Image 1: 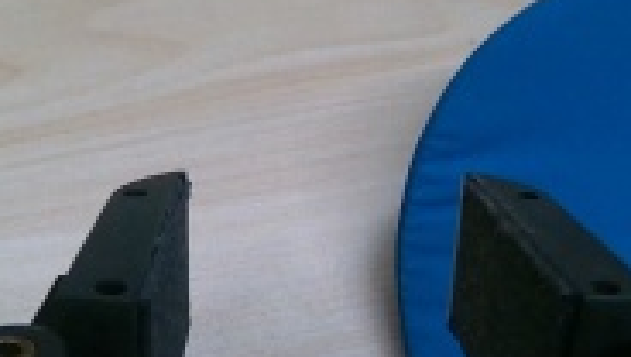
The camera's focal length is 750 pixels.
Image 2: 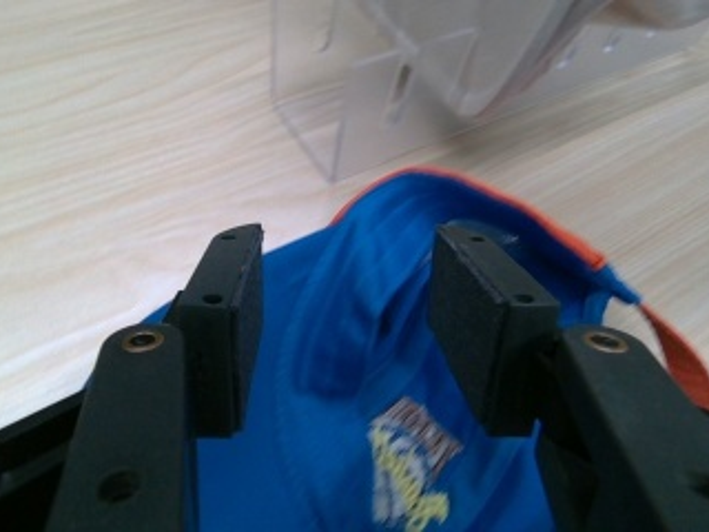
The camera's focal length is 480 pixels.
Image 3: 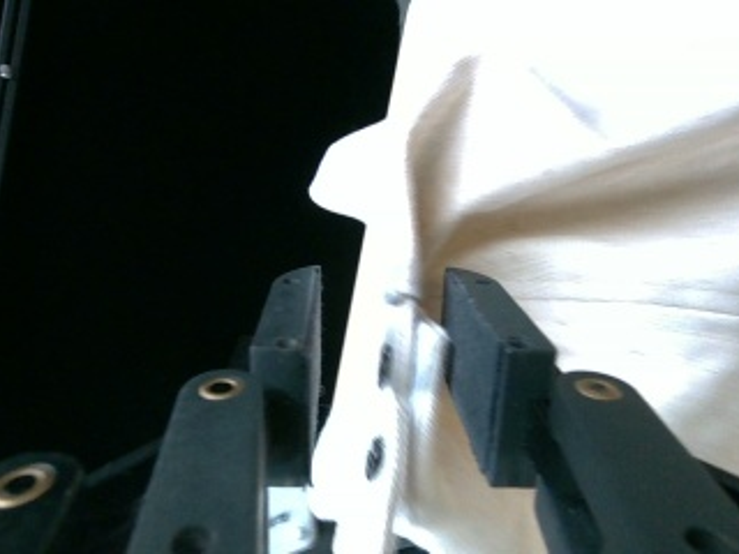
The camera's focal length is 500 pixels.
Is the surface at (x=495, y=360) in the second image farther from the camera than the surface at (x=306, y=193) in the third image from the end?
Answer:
no
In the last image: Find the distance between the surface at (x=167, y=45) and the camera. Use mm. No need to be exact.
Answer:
1032 millimetres
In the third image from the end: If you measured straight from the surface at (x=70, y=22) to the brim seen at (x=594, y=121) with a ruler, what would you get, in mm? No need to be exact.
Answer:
132 millimetres
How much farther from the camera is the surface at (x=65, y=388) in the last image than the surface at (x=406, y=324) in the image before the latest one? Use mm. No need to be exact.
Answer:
812 millimetres
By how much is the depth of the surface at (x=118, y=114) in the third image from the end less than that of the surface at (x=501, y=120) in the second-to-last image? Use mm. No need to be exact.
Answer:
105 millimetres
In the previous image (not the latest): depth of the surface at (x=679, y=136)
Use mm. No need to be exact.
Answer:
301 millimetres
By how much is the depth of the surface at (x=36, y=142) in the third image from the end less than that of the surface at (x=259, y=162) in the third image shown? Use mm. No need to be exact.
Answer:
1011 millimetres
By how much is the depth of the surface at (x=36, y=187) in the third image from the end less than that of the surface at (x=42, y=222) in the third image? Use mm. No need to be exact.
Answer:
767 millimetres
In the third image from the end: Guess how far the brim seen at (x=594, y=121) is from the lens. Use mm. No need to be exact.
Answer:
165 millimetres
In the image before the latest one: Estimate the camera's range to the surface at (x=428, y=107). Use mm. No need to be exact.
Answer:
236 millimetres
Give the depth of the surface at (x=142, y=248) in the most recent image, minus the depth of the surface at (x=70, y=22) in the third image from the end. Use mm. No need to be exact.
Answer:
853 millimetres
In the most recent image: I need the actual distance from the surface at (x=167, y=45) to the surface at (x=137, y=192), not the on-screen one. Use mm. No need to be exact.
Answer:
320 millimetres
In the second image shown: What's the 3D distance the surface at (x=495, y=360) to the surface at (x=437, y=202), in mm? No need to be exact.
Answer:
113 millimetres
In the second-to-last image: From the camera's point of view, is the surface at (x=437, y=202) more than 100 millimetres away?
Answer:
yes
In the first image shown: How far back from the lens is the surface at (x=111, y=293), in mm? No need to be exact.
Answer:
80 millimetres
